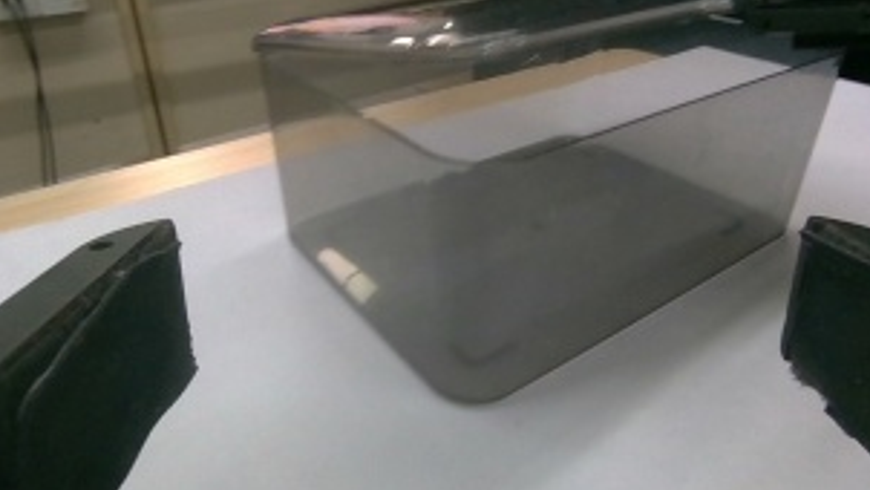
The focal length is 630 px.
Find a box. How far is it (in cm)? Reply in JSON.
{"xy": [638, 157], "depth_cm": 21.5}
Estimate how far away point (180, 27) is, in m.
1.404
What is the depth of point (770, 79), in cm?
24.4
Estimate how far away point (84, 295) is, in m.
0.069
